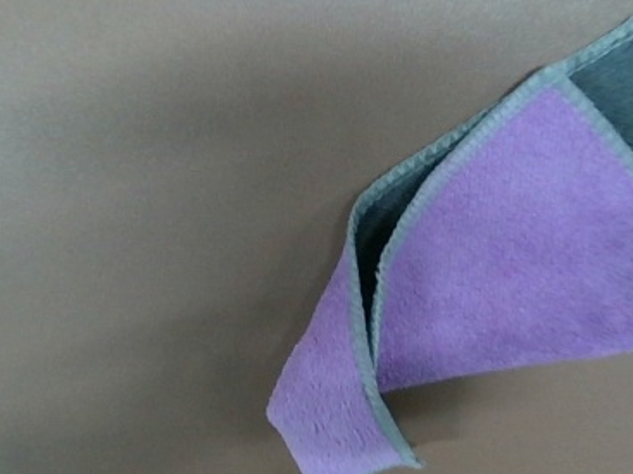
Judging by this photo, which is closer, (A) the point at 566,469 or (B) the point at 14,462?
(A) the point at 566,469

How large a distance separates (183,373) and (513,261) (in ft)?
0.441

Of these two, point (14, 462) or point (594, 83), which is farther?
point (14, 462)

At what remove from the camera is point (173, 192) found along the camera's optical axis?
0.801ft

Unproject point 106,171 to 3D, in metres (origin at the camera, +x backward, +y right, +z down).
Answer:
(-0.245, -0.074, -0.023)

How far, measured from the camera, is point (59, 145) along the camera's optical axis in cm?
24.5

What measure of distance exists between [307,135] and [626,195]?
0.108 m

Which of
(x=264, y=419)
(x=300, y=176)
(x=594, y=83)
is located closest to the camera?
(x=594, y=83)

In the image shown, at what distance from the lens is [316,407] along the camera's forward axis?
9.44 inches

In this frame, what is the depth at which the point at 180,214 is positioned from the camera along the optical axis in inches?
9.70

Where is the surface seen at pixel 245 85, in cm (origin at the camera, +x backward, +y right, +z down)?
(-23.0, -2.3, -5.0)

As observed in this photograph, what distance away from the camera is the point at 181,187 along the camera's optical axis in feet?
0.798

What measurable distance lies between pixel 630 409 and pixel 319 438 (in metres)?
0.121

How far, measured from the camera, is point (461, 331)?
238 mm

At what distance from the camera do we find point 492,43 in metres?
0.216

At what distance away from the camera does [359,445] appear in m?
0.238

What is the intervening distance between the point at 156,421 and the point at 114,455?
0.027 metres

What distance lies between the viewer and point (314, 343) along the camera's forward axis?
0.239 m

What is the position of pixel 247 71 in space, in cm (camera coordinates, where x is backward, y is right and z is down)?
(-22.9, -2.2, -5.4)

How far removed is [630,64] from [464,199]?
0.216ft

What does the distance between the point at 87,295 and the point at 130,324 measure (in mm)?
19

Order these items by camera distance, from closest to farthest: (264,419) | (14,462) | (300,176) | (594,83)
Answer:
1. (594,83)
2. (300,176)
3. (264,419)
4. (14,462)
